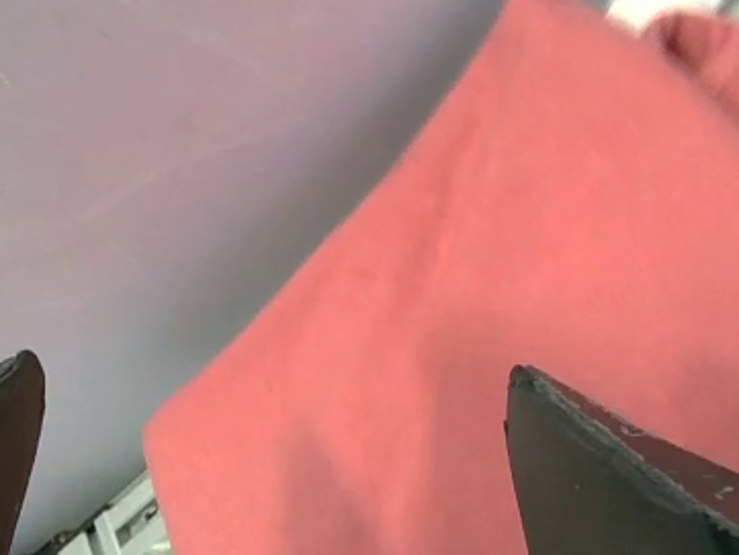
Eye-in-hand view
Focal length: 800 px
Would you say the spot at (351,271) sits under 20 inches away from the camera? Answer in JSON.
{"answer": true}

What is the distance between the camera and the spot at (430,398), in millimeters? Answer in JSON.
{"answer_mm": 233}

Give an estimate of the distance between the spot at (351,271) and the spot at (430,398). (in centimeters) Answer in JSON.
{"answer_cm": 5.0}

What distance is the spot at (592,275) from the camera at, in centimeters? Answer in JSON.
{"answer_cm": 21.5}

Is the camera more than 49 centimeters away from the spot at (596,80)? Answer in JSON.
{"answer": false}

